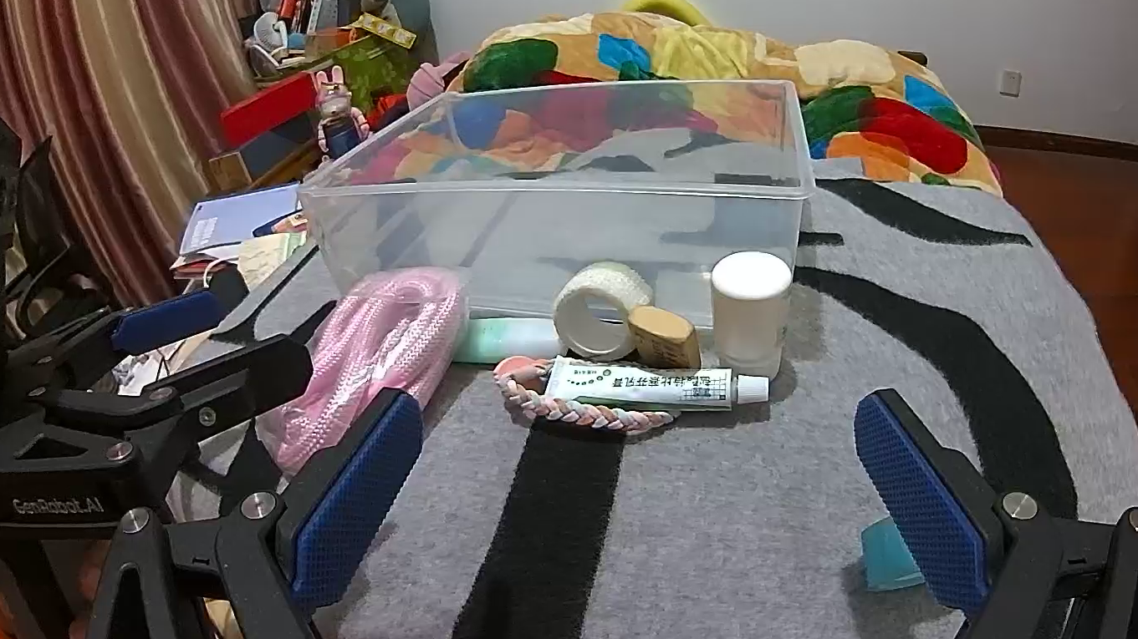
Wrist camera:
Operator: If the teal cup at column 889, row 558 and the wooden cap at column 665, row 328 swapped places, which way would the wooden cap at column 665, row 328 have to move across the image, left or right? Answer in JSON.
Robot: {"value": "right"}
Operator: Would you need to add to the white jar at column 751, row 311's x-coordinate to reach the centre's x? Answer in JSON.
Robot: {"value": "no"}
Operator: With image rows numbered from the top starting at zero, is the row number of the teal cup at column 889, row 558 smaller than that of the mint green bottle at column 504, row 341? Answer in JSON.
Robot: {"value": "no"}
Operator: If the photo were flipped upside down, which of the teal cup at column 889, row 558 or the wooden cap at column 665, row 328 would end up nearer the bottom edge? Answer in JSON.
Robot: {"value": "the wooden cap"}
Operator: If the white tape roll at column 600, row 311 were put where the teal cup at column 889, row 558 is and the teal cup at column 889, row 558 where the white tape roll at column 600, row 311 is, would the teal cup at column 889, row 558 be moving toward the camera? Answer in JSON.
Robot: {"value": "no"}
